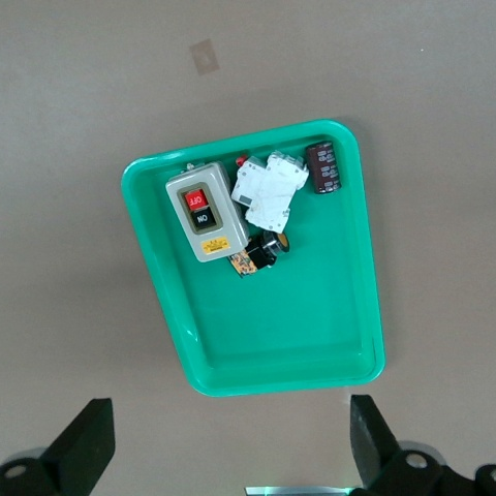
In which direction and by how much should the end effector translate sideways to align with the green tray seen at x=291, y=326 in m?
right 0.052
What's the range from the camera to the green tray in m? Digits only.
0.524
